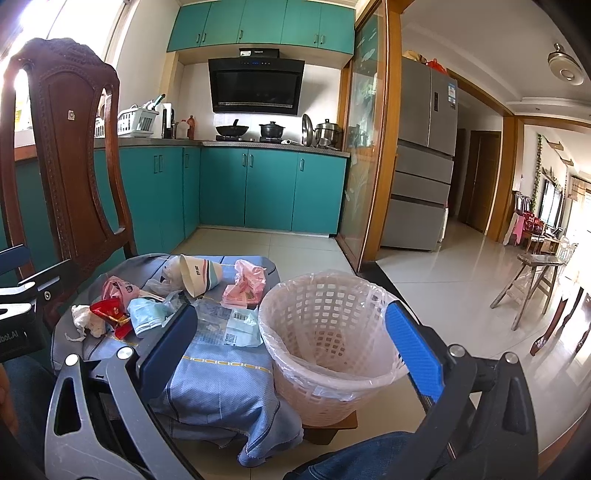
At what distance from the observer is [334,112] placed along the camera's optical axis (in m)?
2.161

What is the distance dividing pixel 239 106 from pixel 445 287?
251.1cm

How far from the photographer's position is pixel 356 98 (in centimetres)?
168.4

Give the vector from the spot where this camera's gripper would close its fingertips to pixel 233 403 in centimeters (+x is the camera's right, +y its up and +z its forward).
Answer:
(-8.0, -18.4, 10.9)

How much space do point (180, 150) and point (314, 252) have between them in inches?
50.08

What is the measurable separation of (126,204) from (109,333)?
37.9 cm

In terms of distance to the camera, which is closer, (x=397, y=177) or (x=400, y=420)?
(x=400, y=420)

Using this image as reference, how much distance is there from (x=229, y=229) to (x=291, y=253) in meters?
0.670

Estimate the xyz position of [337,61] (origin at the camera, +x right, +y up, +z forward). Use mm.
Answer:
(466, 1836, 1776)

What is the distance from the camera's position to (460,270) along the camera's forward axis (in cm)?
172.6

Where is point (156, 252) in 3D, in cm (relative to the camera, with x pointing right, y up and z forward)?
(-82.0, -7.5, 118.7)

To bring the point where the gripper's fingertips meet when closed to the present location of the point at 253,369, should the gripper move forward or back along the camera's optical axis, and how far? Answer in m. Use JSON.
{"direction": "forward", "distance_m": 0.155}

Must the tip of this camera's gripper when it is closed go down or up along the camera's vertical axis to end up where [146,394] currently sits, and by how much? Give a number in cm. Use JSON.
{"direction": "down", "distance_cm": 2.0}

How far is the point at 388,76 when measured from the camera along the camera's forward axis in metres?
1.082

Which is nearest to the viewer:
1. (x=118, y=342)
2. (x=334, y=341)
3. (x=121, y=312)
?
(x=118, y=342)

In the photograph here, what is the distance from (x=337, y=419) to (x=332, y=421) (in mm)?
11

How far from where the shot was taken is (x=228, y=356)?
30.1cm

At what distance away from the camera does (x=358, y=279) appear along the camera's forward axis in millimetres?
468

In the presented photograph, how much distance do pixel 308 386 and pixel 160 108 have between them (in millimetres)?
1517

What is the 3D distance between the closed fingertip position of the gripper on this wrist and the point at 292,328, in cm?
33.6

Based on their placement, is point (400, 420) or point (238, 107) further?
point (238, 107)

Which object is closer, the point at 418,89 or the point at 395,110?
the point at 395,110

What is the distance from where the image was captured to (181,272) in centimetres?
43.1

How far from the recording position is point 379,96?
3.895 ft

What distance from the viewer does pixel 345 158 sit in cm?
185.1

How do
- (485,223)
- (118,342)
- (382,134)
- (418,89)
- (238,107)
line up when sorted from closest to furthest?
(118,342) → (382,134) → (418,89) → (238,107) → (485,223)

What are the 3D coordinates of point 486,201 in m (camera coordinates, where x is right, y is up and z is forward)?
(3.784, 0.737, 3.185)
